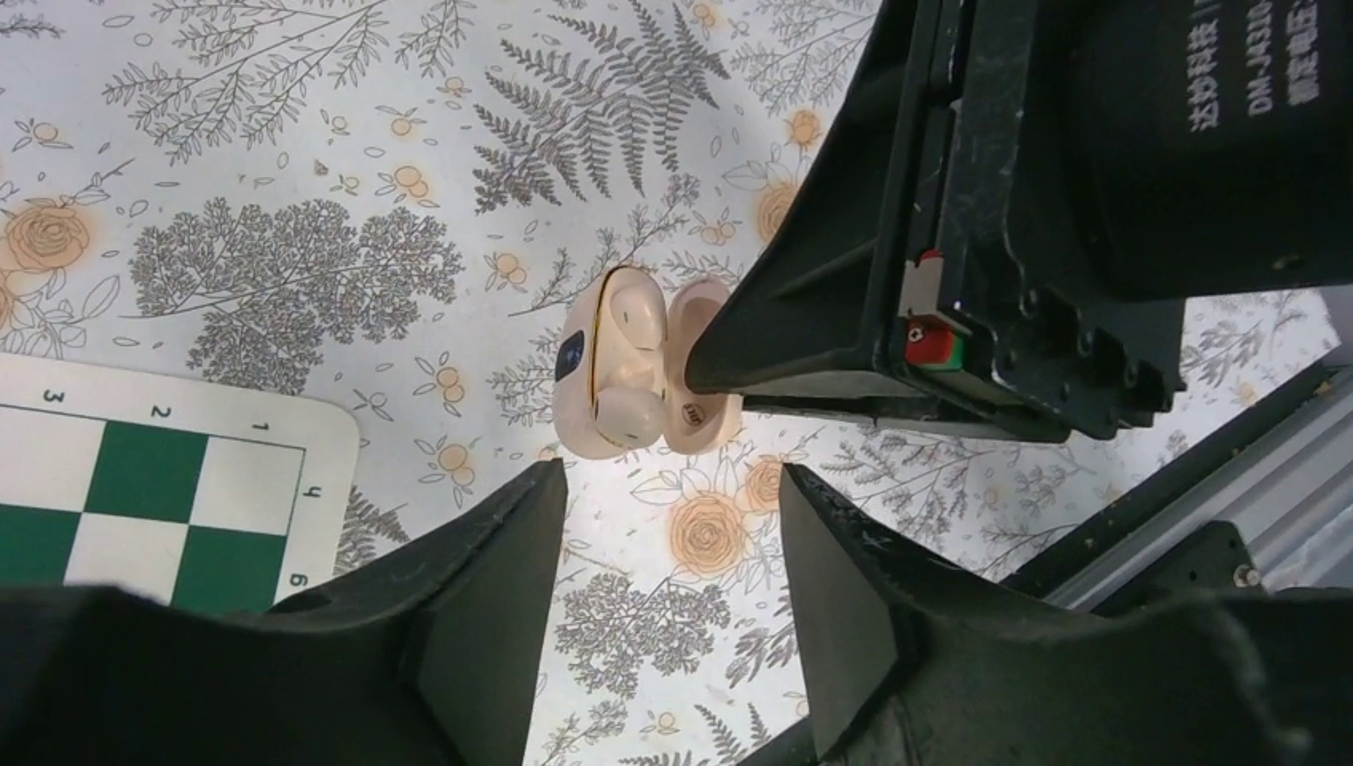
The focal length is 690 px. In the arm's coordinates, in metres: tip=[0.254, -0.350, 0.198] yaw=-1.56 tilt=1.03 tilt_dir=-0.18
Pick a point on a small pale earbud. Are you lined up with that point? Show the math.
Small pale earbud: at (635, 302)
Going straight down, the gripper lands at: (556, 476)
Error right in the picture ≈ -0.001 m
Error up in the picture ≈ 0.046 m
Picture right, in the arm's axes = (cos(yaw), sin(yaw)) = (cos(-1.56), sin(-1.56)) = (0.011, -1.000)
Picture up, in the arm's axes = (-sin(yaw), cos(yaw)) = (1.000, 0.011)
Move = error right · picture right + error up · picture up = -0.001 · (0.011, -1.000) + 0.046 · (1.000, 0.011) = (0.046, 0.002) m
Target = tip + move = (0.254, -0.350) + (0.046, 0.002) = (0.300, -0.348) m
Distance to move = √(0.046² + 0.002²) = 0.046 m
Lined up (within 0.02 m)? 0.046 ≥ 0.02, so no
